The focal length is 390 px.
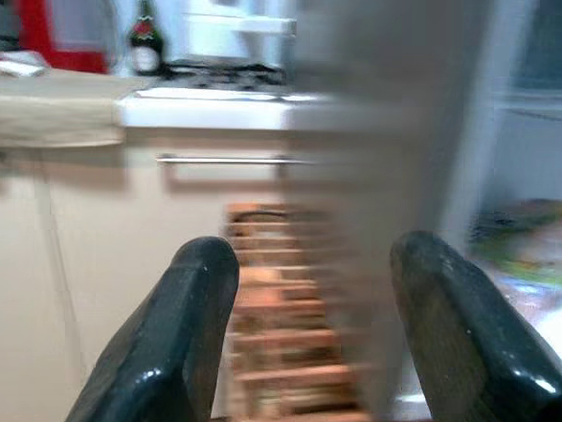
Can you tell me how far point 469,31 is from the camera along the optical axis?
20.4 centimetres

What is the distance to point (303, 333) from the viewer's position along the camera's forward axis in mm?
392

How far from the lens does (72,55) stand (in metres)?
0.86

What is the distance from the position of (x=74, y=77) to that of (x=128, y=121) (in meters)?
0.37

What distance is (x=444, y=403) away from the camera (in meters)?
0.07

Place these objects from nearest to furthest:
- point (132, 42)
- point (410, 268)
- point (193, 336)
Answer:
point (193, 336) < point (410, 268) < point (132, 42)

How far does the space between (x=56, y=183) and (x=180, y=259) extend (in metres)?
0.63

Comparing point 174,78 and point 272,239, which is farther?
point 174,78

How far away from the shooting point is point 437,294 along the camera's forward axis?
76 millimetres

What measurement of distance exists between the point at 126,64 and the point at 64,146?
1.785 feet

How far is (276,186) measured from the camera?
2.237ft

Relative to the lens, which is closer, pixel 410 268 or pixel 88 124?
pixel 410 268

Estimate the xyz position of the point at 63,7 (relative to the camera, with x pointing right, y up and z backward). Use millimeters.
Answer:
(-462, 434, -828)

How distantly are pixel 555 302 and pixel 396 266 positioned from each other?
1.183 ft

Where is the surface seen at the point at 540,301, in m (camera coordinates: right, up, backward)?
(0.237, -0.083, -0.352)

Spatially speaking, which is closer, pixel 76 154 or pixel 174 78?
pixel 76 154

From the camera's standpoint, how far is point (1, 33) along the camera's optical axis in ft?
2.92

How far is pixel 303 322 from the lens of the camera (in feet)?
1.37

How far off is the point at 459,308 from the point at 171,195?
2.059 ft

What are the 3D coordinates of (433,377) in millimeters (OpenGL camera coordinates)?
(31, -34, -79)

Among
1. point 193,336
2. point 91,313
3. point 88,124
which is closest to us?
point 193,336

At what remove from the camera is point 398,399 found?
29.2 centimetres

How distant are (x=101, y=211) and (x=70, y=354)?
325 millimetres
